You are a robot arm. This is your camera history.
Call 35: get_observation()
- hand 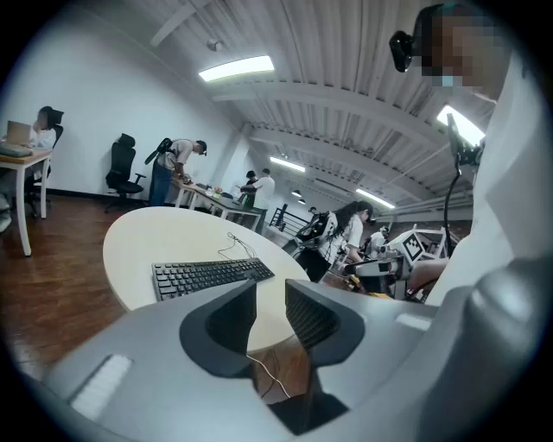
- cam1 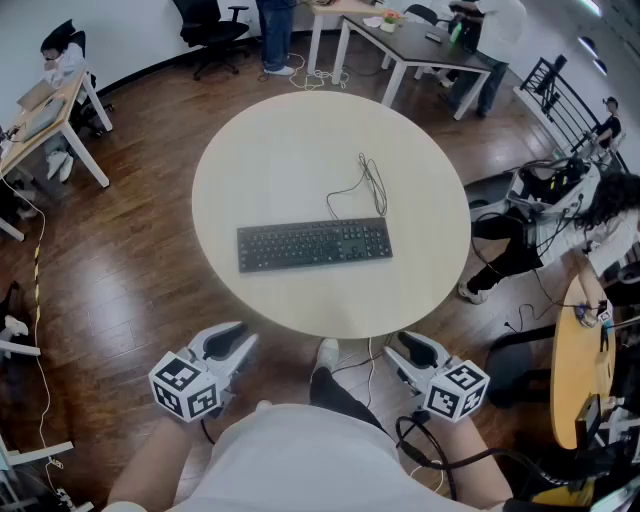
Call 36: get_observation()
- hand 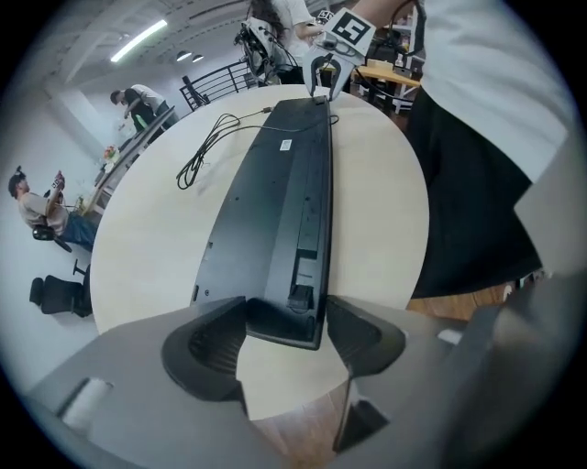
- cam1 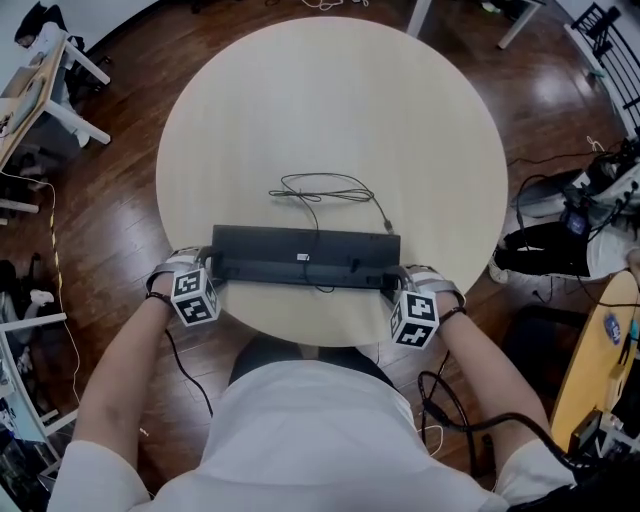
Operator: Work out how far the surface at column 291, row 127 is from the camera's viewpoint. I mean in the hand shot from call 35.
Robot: 2.50 meters
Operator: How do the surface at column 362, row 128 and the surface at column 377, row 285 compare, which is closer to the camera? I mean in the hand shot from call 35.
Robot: the surface at column 377, row 285
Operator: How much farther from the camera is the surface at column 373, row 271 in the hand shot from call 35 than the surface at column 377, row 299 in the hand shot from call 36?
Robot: 0.13 meters
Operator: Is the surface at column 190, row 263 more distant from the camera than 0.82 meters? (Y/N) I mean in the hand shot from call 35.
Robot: N
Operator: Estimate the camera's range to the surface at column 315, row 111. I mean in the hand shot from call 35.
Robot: 1.75 meters
